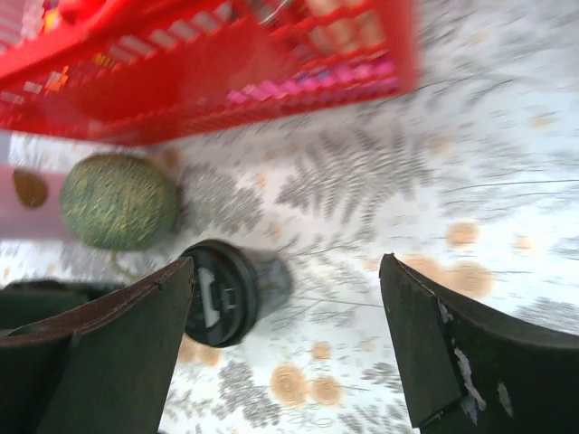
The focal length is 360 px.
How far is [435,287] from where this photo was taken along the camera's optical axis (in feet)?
0.35

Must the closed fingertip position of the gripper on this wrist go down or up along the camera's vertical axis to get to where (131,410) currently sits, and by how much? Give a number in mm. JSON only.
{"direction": "down", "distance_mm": 31}

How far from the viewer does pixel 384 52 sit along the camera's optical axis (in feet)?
0.79

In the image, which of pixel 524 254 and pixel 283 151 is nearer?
pixel 524 254

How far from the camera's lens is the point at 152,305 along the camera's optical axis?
0.11m

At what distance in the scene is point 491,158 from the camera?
0.29 m

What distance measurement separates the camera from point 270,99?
12.28 inches

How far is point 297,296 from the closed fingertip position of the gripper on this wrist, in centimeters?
22.6

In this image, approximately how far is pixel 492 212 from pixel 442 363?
0.24 metres

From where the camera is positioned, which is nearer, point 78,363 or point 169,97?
point 78,363

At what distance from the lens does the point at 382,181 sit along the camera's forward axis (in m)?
0.33

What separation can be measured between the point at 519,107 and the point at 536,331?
0.902 feet

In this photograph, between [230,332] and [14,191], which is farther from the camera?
[14,191]

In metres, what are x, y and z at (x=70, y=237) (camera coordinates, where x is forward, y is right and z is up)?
(0.524, -0.326, -0.024)

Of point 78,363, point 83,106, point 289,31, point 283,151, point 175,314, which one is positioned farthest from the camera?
point 283,151

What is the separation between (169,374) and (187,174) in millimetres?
353

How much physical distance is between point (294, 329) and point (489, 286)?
187 mm

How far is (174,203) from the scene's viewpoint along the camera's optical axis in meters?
0.41

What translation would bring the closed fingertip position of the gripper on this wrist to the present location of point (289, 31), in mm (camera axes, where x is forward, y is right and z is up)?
(49, 1, 126)

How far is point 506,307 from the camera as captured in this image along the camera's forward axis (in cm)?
28.3

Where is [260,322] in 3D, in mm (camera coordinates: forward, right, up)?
(386, -32, -110)

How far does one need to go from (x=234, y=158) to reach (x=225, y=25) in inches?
9.07

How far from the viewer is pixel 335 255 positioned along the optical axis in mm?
352

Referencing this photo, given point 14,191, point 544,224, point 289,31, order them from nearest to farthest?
point 289,31 → point 544,224 → point 14,191

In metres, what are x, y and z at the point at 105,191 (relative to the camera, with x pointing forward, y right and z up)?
(0.350, -0.183, 0.030)

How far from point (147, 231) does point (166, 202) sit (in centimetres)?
3.7

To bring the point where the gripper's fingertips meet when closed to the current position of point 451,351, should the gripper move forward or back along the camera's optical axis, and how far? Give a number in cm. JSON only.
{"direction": "back", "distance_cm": 6.5}
